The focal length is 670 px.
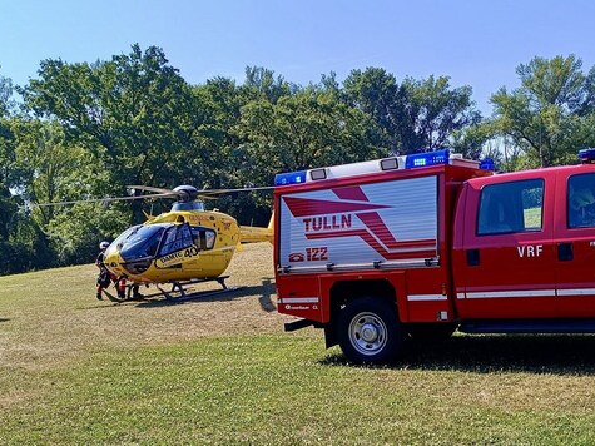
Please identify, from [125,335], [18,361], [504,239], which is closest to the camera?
[504,239]

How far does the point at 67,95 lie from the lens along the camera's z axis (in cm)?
5106

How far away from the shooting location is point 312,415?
6.30m

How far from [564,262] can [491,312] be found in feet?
3.30

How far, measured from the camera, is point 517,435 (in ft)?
17.2

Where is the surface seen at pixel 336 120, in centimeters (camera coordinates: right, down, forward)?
(329, -863, 5677)

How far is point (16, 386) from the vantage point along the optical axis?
29.1 ft

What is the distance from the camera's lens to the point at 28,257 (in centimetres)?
5208

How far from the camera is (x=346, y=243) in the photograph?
8601 mm

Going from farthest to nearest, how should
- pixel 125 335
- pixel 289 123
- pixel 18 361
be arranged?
pixel 289 123
pixel 125 335
pixel 18 361

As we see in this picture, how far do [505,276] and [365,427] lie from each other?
106 inches

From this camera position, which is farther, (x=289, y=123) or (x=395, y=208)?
(x=289, y=123)

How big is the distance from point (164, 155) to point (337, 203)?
146 feet

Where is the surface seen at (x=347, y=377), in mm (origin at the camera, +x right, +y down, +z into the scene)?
(579, 1786, 7754)

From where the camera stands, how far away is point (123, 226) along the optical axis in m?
50.5

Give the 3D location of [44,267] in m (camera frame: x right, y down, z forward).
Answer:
(-19.34, 3.40, 51.68)

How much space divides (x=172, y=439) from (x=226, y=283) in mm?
17719

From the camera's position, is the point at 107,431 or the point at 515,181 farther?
the point at 515,181

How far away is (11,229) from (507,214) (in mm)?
62218

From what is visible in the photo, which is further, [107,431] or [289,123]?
[289,123]

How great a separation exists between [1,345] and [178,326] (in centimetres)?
333

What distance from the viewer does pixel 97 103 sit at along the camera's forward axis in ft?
172

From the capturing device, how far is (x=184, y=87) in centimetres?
5319
